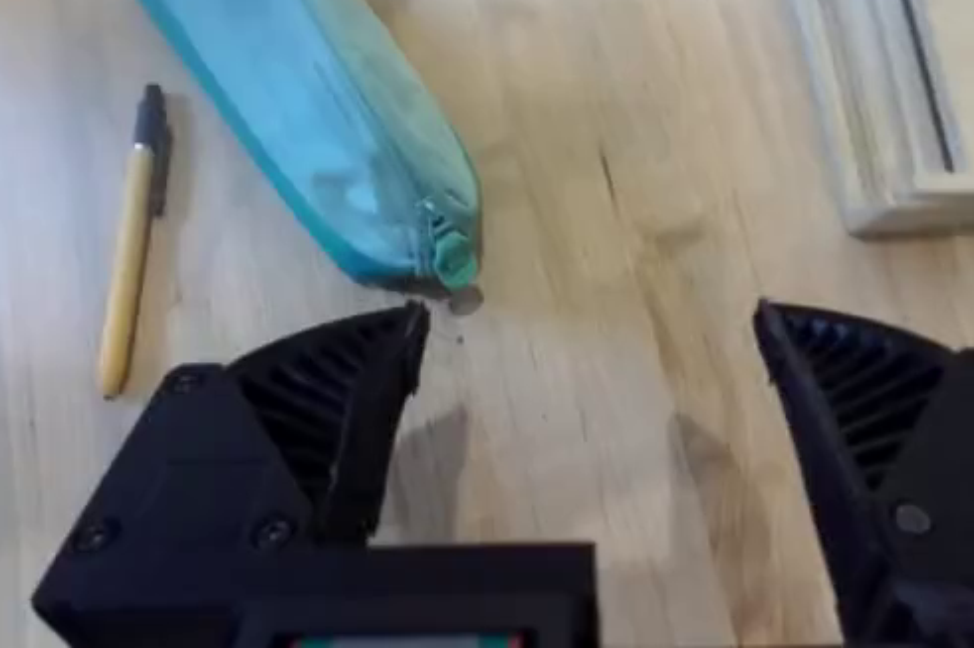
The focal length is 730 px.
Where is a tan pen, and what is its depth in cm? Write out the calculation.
Location: (131, 250)
Opposite edges: (114, 396), (159, 86)
Size in pixels = √((159 − 114)² + (396 − 86)²) = 313 px
True size ≈ 14.9 cm
Depth = focal length × true size ÷ size in pixels = 730 × 14.9 ÷ 313 = 34.8 cm
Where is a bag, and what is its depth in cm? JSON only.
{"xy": [294, 104], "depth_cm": 31.1}
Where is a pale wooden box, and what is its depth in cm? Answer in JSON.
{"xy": [929, 82], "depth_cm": 38.3}
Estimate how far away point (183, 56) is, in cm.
34.1
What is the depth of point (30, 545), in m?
0.297
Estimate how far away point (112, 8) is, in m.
0.364
